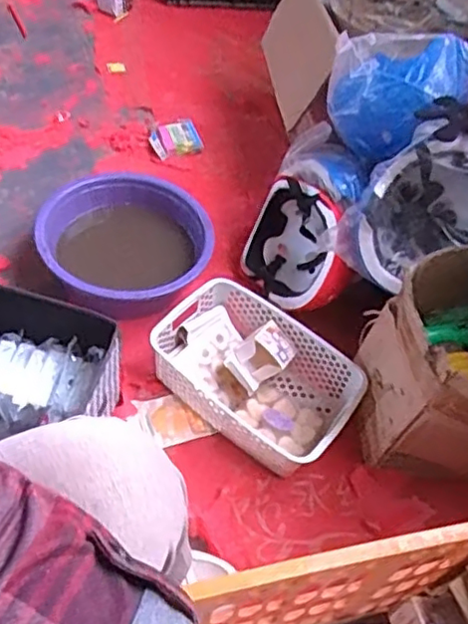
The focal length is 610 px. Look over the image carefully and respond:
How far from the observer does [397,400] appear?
32.91 inches

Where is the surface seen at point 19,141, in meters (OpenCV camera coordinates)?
(-0.468, -0.372, 1.301)

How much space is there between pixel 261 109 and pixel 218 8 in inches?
16.40

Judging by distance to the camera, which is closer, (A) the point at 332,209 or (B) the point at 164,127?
(A) the point at 332,209

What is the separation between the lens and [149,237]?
1113 mm

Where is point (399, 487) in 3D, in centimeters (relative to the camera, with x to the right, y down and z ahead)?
(23.7, 25.2, 91.0)

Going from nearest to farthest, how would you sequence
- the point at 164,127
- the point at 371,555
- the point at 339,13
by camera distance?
the point at 371,555 → the point at 339,13 → the point at 164,127

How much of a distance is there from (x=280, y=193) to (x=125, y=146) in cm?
43.2

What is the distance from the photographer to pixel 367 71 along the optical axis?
2.950 ft

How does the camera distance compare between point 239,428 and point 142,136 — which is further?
point 142,136

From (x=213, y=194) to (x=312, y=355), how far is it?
474 millimetres

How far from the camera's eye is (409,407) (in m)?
0.810

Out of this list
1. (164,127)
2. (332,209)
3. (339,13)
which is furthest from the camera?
(164,127)

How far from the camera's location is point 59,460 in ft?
1.210

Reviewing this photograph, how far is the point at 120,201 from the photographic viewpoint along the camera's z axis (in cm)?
110.0

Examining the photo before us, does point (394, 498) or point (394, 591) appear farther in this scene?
point (394, 498)

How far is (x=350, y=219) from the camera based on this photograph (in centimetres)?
91.1

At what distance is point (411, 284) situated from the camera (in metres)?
0.830

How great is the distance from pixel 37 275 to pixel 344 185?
536mm

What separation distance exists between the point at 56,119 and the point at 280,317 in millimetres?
751

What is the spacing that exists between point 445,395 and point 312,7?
2.792 feet

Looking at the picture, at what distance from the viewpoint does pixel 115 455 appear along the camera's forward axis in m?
0.375

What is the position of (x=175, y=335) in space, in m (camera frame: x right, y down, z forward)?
(-0.093, 0.038, 0.970)
